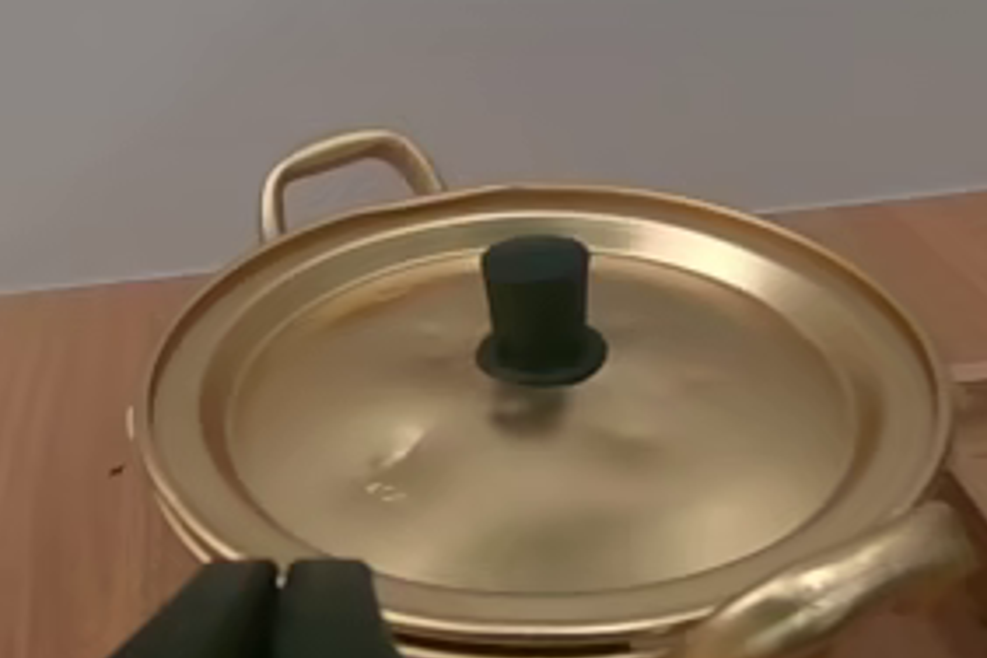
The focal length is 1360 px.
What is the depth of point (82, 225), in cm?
48.2
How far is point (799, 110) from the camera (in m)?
0.493
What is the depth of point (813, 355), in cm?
30.1
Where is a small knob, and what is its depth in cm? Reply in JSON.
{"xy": [540, 313], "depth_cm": 27.6}
